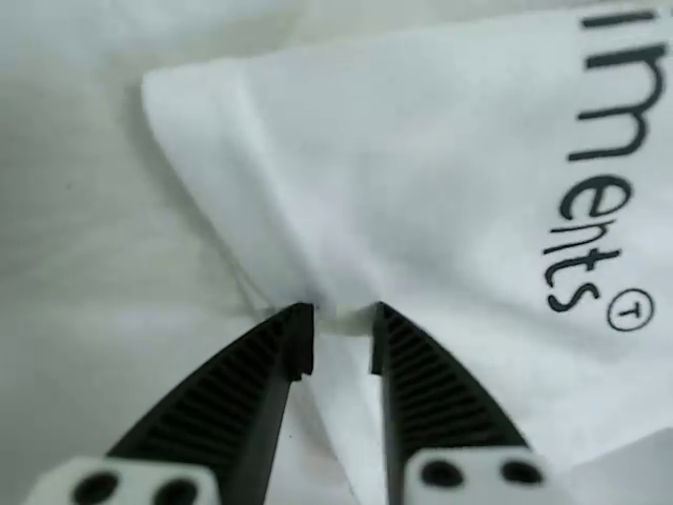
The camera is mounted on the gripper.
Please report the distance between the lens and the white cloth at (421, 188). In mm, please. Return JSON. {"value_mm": 120}
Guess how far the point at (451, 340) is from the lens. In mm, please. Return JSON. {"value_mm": 146}
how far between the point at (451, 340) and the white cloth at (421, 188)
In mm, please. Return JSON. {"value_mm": 52}
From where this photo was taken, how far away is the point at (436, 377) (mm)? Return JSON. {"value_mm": 98}
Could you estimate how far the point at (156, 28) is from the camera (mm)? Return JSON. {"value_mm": 84}
